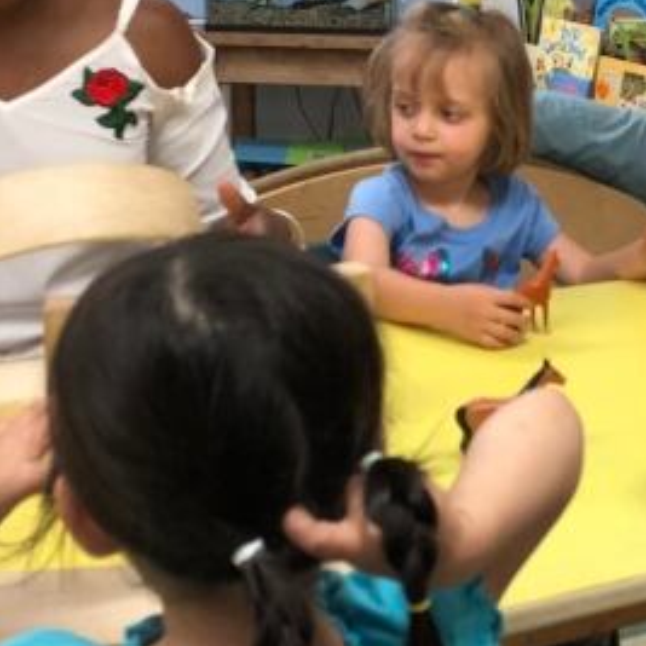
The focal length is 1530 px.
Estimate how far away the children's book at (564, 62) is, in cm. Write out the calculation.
Opposite edges: (568, 20), (568, 94)
Physical size ≈ 16.8 cm
Apparent size = 94 - 20 = 74 px
Depth = focal length · physical size / apparent size = 1530 · 16.8 / 74 = 347.4 cm
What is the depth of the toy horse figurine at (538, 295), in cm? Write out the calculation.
Opposite edges: (549, 250), (537, 330)
Physical size ≈ 8.8 cm
Apparent size = √((549 - 537)² + (330 - 250)²) = 81 px
Depth = focal length · physical size / apparent size = 1530 · 8.8 / 81 = 166.2 cm
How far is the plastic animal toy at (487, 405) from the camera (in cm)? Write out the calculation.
Opposite edges: (460, 438), (561, 370)
Physical size ≈ 10.4 cm
Apparent size = √((561 - 460)² + (438 - 370)²) = 122 px
Depth = focal length · physical size / apparent size = 1530 · 10.4 / 122 = 130.4 cm
